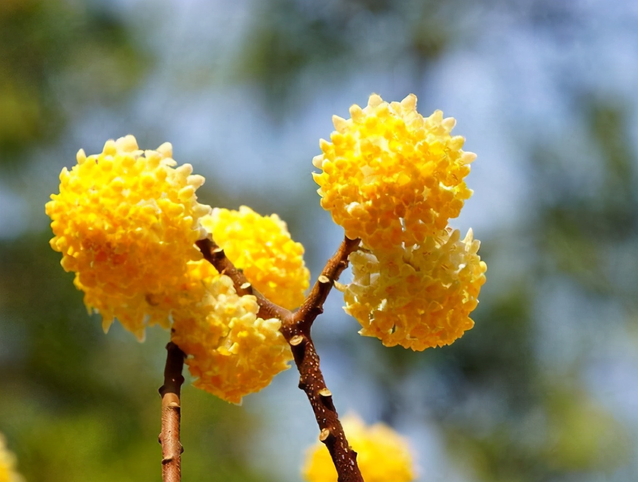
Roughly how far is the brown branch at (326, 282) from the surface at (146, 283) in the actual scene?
about 5.6 centimeters
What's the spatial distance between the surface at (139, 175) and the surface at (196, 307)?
about 4.4 centimeters
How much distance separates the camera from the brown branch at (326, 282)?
about 25.5 centimeters
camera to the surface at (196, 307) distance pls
about 27.6 centimeters
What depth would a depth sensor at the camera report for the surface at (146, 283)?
about 27.0 centimeters
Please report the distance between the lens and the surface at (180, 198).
about 26.7 centimeters
